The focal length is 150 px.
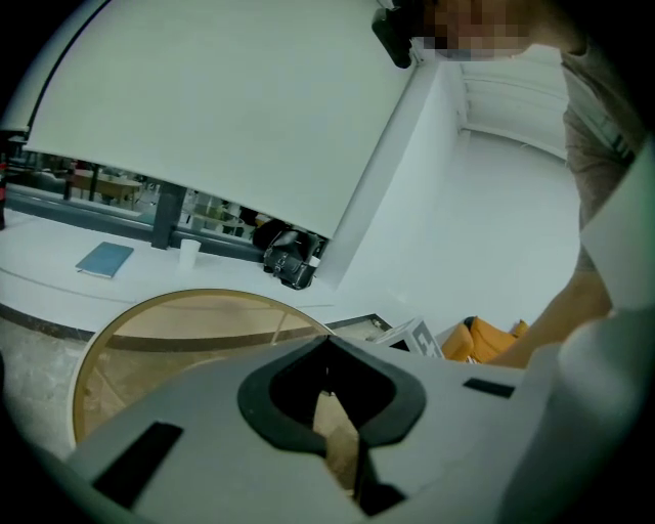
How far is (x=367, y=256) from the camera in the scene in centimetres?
102.5

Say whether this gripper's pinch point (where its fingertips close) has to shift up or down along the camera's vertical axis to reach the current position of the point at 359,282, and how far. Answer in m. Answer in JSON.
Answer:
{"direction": "down", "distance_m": 0.095}

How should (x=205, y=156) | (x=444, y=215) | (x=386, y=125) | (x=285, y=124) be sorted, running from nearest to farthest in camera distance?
(x=205, y=156) → (x=285, y=124) → (x=386, y=125) → (x=444, y=215)

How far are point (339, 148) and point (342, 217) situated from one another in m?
0.424

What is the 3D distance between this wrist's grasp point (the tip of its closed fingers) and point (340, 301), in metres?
1.002

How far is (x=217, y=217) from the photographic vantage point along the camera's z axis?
0.800 meters

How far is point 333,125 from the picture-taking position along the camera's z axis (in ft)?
2.122

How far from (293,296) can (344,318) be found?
0.696 meters

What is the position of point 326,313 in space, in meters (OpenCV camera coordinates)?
(0.001, 0.359, 1.064)

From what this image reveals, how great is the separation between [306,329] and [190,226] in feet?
2.861

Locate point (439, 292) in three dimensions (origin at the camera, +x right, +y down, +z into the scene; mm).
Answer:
(1152, 299, 1368)

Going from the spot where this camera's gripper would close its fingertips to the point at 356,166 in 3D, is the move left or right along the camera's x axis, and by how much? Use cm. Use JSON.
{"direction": "right", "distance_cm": 17.8}

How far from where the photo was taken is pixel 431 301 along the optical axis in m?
1.407

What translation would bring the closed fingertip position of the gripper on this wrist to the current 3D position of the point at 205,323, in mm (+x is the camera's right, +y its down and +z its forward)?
(-332, 109, 226)

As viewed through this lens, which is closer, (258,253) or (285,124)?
(285,124)

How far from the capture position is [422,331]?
0.490 ft

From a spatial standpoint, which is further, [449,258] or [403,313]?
[403,313]

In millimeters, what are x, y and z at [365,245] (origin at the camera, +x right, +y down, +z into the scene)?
(245, -113, 951)

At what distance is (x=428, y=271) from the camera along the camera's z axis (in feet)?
4.816

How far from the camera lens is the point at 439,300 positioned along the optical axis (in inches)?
53.34

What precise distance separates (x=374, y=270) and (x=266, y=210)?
0.878m

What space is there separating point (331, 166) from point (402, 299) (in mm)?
1505

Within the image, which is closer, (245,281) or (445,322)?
(245,281)

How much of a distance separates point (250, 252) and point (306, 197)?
439 millimetres

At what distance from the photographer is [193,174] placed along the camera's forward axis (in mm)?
420

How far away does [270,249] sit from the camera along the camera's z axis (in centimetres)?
78.1

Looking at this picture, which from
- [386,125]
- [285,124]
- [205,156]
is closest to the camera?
[205,156]
